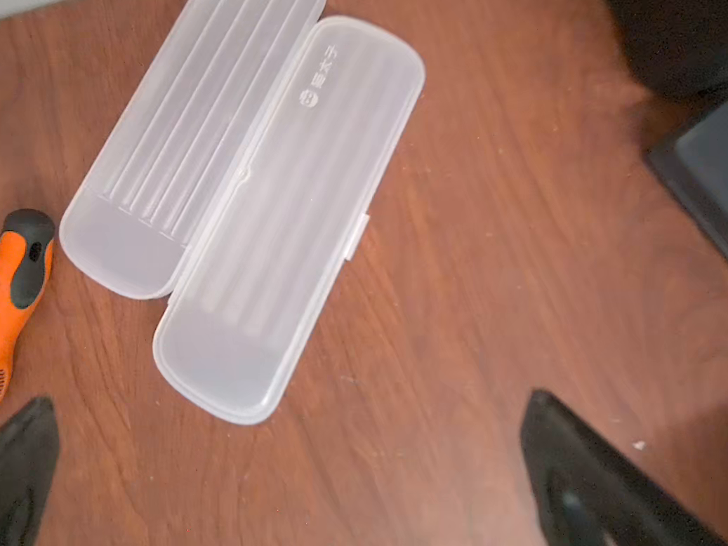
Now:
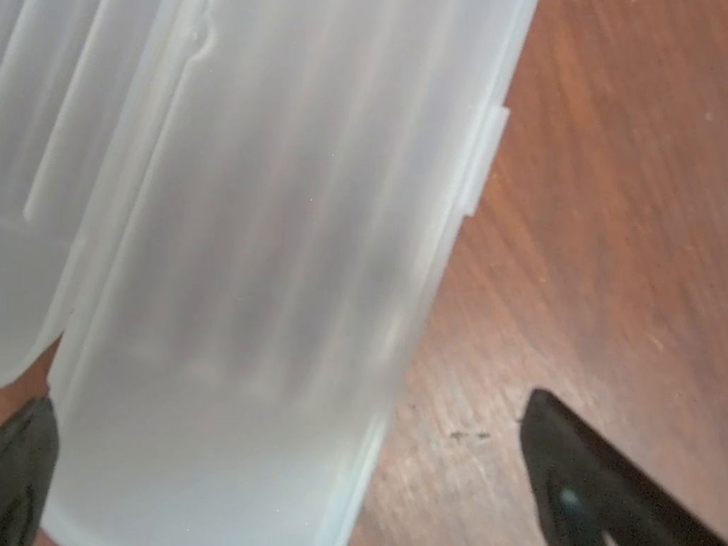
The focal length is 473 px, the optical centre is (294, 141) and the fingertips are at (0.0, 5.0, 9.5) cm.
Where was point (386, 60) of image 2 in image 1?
[320, 189]
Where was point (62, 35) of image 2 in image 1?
[196, 168]
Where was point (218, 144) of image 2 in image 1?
[248, 216]
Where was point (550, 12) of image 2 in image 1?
[406, 177]
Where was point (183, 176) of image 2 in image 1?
[233, 228]
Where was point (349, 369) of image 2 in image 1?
[293, 328]
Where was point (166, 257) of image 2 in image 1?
[221, 261]
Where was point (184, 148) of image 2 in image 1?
[234, 216]
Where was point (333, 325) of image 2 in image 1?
[288, 305]
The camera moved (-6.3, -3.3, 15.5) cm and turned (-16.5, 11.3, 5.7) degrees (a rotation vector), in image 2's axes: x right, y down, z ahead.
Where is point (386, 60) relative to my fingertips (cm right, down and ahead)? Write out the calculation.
In image 1: (320, 189)
Lens distortion: small
Without the rotation = (320, 189) rotated by (16.5, -11.3, -5.7) degrees = (223, 53)
Parallax in x = 223 - 386 = -163 px
Pixels from centre = 223 - 294 = -71 px
Depth = (focal length * move right - pixels from centre * move ahead) / parallax = (473 * (-6.3) - (-71) * 15.5) / (-163) = (-2979.9 - (-1100.5)) / (-163) = -1879.4 / (-163) = 11.5 cm
Right of the camera = (x - centre x) * depth / focal length = (386 - 294) * 11.5 / 473 = 2.2 cm
Down from the camera = (y - centre y) * depth / focal length = (60 - 141) * 11.5 / 473 = -2.0 cm
From the fingertips = (right, down, depth) - fingertips = (2.2, -2.0, 11.5) - (0.0, 5.0, 9.5) = (2.2, -7.0, 2.0) cm
If I closed now, would that point be between the fingertips? no
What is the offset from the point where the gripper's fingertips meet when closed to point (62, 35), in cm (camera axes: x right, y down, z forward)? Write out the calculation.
In image 1: (196, 168)
Lens distortion: small
Without the rotation = (196, 168) rotated by (16.5, -11.3, -5.7) degrees = (85, 42)
Parallax in x = 85 - 62 = 23 px
Pixels from centre = 85 - 294 = -209 px
Depth = (focal length * move right - pixels from centre * move ahead) / parallax = (473 * (-6.3) - (-209) * 15.5) / 23 = (-2979.9 - (-3239.5)) / 23 = 259.6 / 23 = 11.3 cm
Right of the camera = (x - centre x) * depth / focal length = (62 - 294) * 11.3 / 473 = -5.5 cm
Down from the camera = (y - centre y) * depth / focal length = (35 - 141) * 11.3 / 473 = -2.5 cm
From the fingertips = (right, down, depth) - fingertips = (-5.5, -2.5, 11.3) - (0.0, 5.0, 9.5) = (-5.5, -7.5, 1.8) cm
If I closed now, would that point be between the fingertips? no
